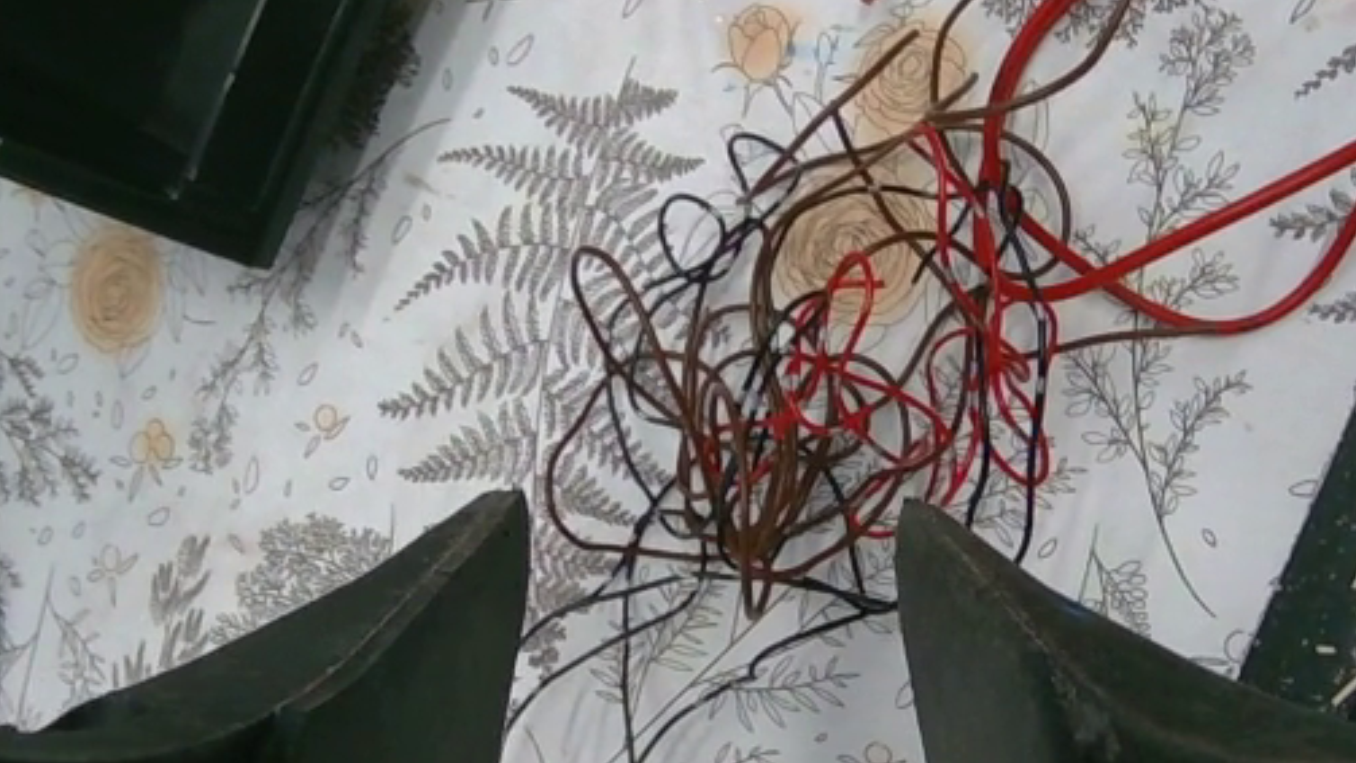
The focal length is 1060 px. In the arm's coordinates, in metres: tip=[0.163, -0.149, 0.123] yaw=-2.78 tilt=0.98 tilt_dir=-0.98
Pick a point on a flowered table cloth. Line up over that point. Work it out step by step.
Flowered table cloth: pixel (198, 440)
Where the gripper would land: (860, 498)
Gap right in the image ≈ -0.204 m
Gap up in the image ≈ 0.014 m
Image right, in the arm's axes = (cos(yaw), sin(yaw)) = (cos(-2.78), sin(-2.78)) = (-0.935, -0.354)
Image up, in the arm's axes = (-sin(yaw), cos(yaw)) = (0.354, -0.935)
Move = gap right × image right + gap up × image up = -0.204 × (-0.935, -0.354) + 0.014 × (0.354, -0.935) = (0.196, 0.059) m
Goal = tip + move = (0.163, -0.149) + (0.196, 0.059) = (0.359, -0.090) m
Distance to move = √(0.196² + 0.059²) = 0.205 m
Already lined up (within 0.02 m)? 0.205 ≥ 0.02, so no
